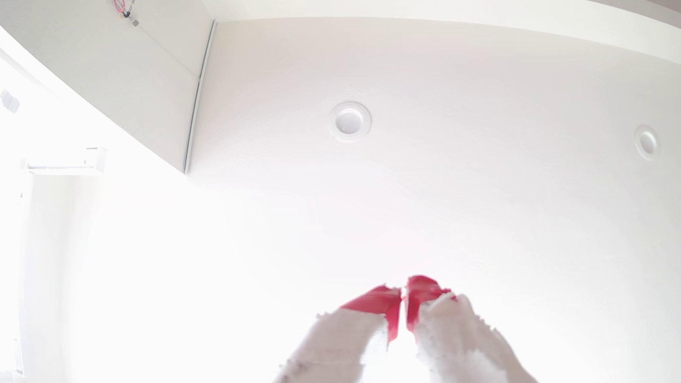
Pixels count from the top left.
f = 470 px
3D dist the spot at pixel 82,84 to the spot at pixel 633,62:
2.13 m
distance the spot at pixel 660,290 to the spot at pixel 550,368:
0.59 m
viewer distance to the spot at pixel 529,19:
1.68 m
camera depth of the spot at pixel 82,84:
1.00 m
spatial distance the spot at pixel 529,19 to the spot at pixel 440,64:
0.45 m
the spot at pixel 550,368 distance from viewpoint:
1.44 m
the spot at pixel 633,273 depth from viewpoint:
1.48 m
